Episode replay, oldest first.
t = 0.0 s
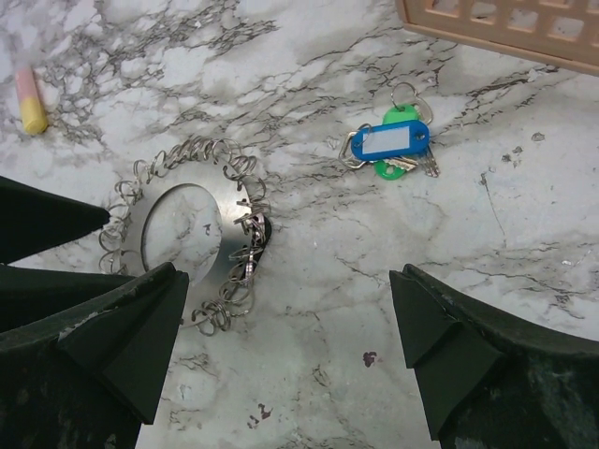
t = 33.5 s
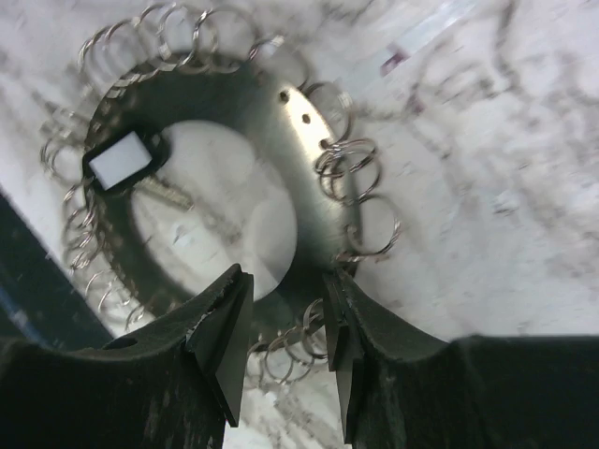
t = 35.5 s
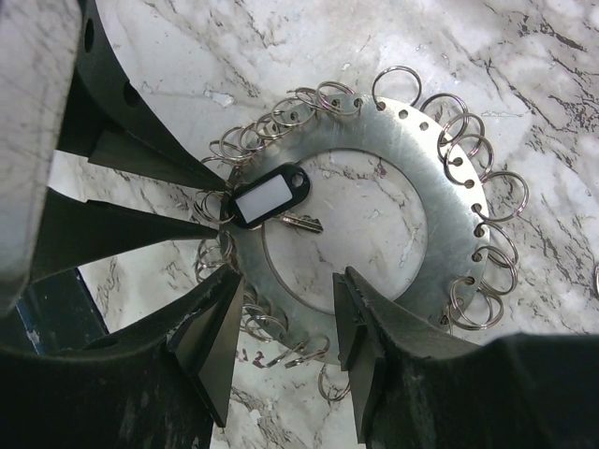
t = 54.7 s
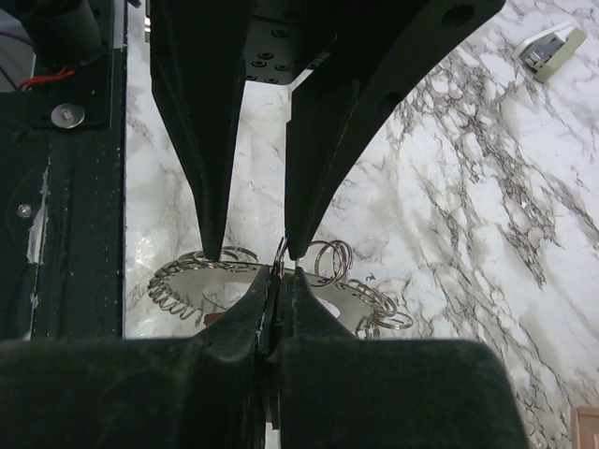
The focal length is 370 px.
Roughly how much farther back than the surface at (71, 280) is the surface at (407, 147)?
Approximately 102 mm.
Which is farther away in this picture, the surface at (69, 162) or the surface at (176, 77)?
The surface at (69, 162) sits farther back.
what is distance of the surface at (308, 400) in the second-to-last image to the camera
Looks like 201 mm.
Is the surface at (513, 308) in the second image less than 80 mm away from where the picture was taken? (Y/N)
N
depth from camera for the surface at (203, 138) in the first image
Approximately 303 mm.
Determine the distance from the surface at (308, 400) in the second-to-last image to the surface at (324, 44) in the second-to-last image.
That's roughly 190 mm.
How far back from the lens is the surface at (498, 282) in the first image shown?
About 192 mm from the camera.
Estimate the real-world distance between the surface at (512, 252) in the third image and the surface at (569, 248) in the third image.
They're about 22 mm apart.
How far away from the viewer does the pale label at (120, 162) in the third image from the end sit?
Somewhere near 171 mm.
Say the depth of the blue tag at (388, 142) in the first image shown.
Estimated at 225 mm.
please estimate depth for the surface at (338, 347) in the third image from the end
110 mm from the camera.
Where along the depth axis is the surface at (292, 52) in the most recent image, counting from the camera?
Roughly 137 mm from the viewpoint.
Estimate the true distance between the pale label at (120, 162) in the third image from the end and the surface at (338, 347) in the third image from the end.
Close to 132 mm.
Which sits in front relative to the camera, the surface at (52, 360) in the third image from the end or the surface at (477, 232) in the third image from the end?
It looks like the surface at (52, 360) in the third image from the end is nearer.
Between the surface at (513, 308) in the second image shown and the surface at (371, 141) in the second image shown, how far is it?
Roughly 81 mm in a straight line.
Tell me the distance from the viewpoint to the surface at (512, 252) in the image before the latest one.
Maybe 165 mm.
